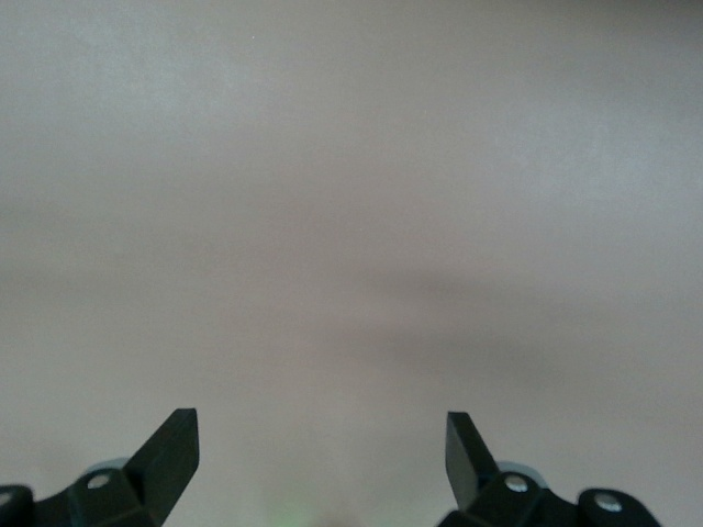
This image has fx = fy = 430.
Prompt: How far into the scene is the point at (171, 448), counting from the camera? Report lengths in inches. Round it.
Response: About 5 in

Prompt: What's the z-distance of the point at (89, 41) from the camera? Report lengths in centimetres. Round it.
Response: About 47 cm

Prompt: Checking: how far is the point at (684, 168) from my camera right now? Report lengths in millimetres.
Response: About 562 mm

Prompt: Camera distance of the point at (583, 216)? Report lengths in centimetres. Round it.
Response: About 57 cm

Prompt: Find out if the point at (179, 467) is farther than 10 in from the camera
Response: Nope

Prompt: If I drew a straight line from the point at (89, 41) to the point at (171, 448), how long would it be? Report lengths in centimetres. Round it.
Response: About 52 cm

